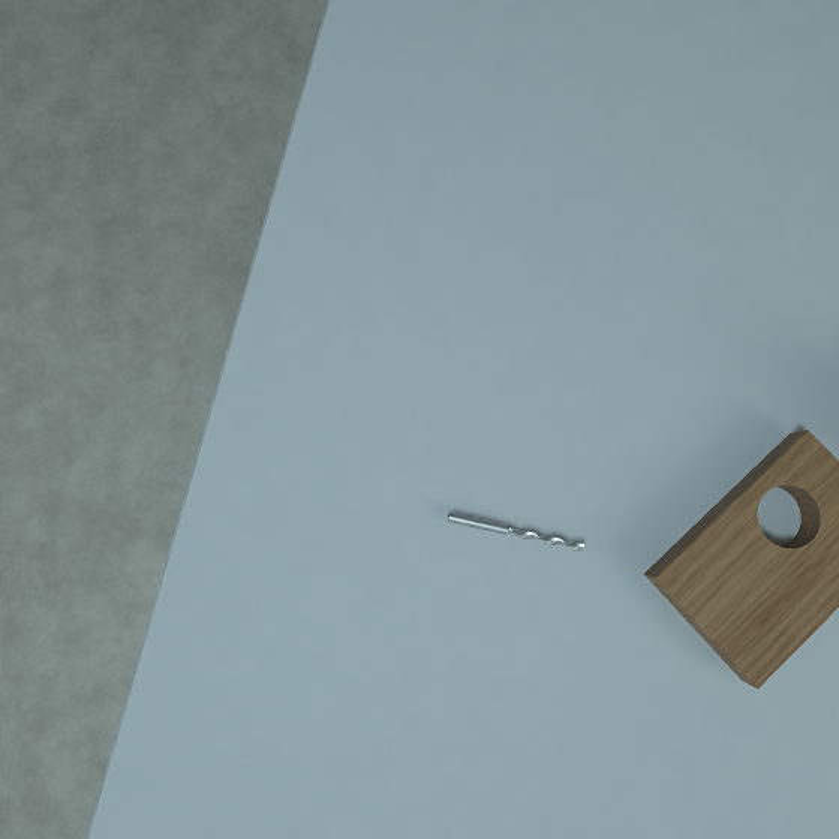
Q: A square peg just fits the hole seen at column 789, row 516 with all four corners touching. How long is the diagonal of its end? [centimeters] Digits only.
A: 2.8
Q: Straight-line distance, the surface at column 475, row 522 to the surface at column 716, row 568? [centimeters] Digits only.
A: 10.8
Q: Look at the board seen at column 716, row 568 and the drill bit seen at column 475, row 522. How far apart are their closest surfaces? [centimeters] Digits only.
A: 3.1
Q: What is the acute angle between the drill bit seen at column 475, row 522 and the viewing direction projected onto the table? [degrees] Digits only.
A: 79
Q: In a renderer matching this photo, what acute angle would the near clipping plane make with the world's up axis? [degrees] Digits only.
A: 82
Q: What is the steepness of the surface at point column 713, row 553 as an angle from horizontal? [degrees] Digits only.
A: 0
